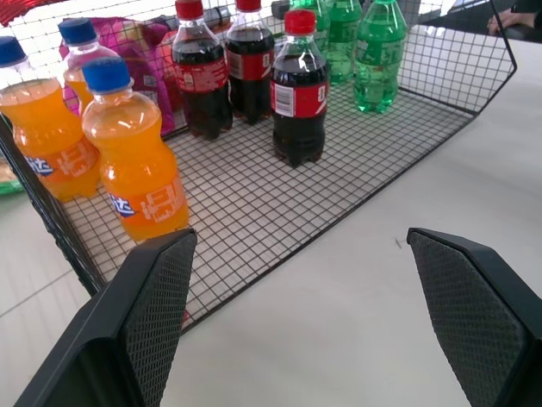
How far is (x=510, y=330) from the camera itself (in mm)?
62

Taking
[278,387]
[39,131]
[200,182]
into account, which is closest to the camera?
[278,387]

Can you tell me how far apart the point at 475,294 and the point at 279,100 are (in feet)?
0.99

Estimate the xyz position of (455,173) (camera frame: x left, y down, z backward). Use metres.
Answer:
(-0.203, -0.033, -0.372)

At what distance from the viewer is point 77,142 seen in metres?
0.34

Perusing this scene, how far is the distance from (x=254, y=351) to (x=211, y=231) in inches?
5.02

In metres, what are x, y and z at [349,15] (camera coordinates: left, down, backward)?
(-0.105, -0.252, -0.452)

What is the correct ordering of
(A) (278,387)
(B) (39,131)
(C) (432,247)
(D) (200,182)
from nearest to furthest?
1. (C) (432,247)
2. (A) (278,387)
3. (B) (39,131)
4. (D) (200,182)

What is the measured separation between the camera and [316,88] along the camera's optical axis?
1.100ft

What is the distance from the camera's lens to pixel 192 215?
34.8cm

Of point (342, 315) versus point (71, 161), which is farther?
point (71, 161)

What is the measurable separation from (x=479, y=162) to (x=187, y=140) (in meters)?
0.36

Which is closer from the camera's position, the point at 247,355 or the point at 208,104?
the point at 247,355

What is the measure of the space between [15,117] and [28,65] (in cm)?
4.7

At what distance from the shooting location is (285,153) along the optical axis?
38.6cm

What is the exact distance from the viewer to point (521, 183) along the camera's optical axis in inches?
14.02

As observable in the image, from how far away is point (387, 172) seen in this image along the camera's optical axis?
1.250ft

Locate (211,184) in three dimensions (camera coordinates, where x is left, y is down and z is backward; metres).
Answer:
(0.068, -0.022, -0.385)

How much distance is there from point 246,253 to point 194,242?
20.3 centimetres

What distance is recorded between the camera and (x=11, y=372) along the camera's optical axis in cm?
23.6

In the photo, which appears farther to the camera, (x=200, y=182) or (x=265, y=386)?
(x=200, y=182)

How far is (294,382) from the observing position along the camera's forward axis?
222 mm

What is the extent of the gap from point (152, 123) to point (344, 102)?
1.121 ft
